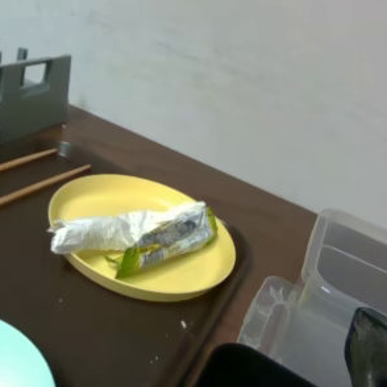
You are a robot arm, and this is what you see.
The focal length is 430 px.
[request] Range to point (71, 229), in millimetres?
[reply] 338 mm
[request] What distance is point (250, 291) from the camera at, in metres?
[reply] 0.415 m
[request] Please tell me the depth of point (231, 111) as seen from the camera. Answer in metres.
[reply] 0.613 m
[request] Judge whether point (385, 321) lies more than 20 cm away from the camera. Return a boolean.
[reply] false
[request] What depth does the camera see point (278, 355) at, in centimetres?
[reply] 34.9 cm
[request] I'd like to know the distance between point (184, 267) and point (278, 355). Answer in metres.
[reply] 0.109 m
